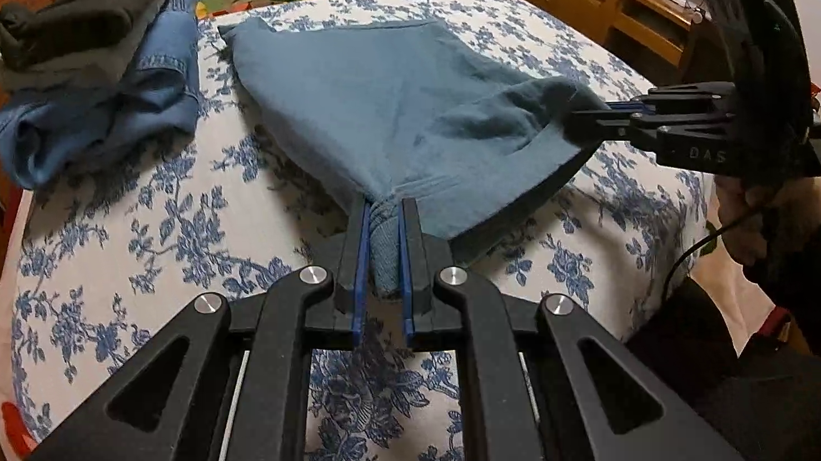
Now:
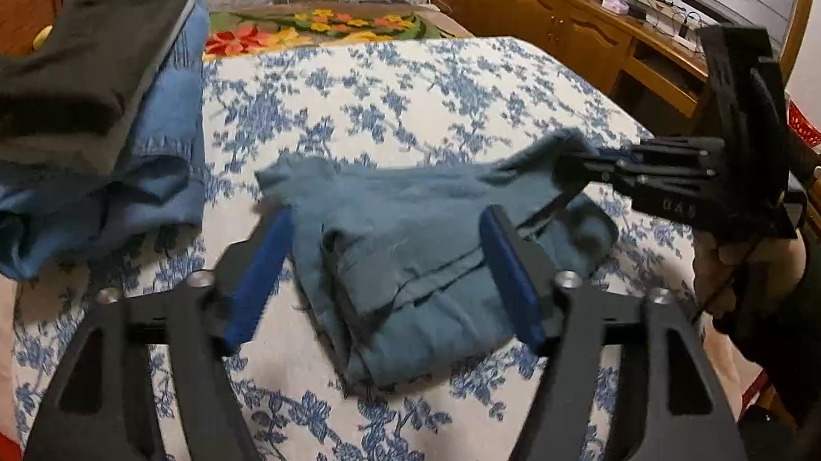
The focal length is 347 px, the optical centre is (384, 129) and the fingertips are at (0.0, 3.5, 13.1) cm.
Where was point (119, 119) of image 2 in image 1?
[129, 32]
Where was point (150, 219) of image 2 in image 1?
[149, 125]
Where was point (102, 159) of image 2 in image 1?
[112, 65]
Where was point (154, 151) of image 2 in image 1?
[155, 66]
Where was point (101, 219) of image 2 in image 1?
[107, 129]
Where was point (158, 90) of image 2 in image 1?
[159, 25]
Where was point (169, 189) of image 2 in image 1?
[167, 99]
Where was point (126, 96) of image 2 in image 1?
[134, 16]
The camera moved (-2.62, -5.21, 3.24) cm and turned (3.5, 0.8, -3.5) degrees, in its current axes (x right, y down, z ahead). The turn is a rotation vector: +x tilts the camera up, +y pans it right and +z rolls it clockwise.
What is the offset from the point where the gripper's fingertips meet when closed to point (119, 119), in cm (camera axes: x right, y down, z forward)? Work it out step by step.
In image 1: (129, 32)
Lens distortion: too large to triangulate
Depth ≈ 12.6 cm
Right of the camera ≈ -12.3 cm
Down from the camera ≈ -0.5 cm
From the fingertips = (right, down, depth) − fingertips = (-12.3, -0.5, 12.6) − (0.0, 3.5, 13.1) = (-12.3, -4.0, -0.5) cm
If I closed now, would that point be between the fingertips? no
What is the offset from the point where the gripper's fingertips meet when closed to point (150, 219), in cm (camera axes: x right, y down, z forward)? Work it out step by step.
In image 1: (149, 125)
Lens distortion: too large to triangulate
Depth ≈ 15.8 cm
Right of the camera ≈ -13.2 cm
Down from the camera ≈ 5.1 cm
From the fingertips = (right, down, depth) − fingertips = (-13.2, 5.1, 15.8) − (0.0, 3.5, 13.1) = (-13.2, 1.6, 2.7) cm
If I closed now, would that point be between the fingertips? no
